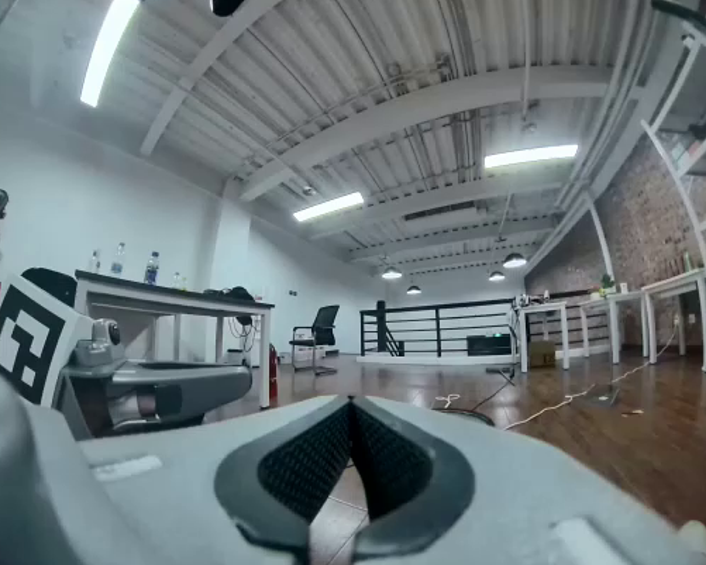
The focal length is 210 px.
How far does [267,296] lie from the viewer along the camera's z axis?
3623 mm

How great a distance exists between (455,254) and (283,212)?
5139 millimetres

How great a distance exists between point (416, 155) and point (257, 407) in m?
3.539

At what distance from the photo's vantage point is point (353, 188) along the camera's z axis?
352.9 cm

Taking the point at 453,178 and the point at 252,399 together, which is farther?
the point at 453,178

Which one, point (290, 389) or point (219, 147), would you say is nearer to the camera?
point (290, 389)

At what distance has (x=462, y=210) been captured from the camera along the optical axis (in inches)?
140.71

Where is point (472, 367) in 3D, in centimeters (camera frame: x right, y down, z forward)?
(169.8, 119.0, 262.9)

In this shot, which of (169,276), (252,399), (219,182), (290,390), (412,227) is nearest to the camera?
(252,399)

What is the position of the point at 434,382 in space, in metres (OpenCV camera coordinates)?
(0.856, 1.045, 1.999)

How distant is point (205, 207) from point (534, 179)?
5.273 metres

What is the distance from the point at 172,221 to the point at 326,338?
106.76 inches

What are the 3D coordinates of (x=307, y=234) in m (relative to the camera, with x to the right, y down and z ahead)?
(-1.014, -1.083, 4.652)

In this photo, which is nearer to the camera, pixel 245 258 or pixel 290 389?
pixel 290 389

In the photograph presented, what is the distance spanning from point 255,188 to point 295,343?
2.353 m

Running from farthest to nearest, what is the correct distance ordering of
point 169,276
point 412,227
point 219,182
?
point 412,227, point 219,182, point 169,276

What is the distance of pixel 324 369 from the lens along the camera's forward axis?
115.42 inches

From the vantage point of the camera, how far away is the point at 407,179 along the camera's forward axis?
333.2cm

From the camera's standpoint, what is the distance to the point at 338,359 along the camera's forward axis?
4111 mm

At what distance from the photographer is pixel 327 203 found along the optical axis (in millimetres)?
3003

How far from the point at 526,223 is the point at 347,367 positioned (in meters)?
5.214

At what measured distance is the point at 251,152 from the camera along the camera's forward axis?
103.47 inches

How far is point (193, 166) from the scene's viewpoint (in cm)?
257.1
